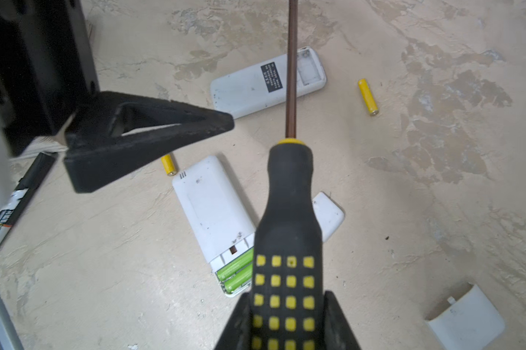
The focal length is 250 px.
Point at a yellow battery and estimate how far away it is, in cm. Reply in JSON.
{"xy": [365, 89], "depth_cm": 28.6}
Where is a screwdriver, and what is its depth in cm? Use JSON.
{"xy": [286, 343], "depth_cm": 7.1}
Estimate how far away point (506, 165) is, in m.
0.255
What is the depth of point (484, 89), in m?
0.284
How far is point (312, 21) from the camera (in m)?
0.337
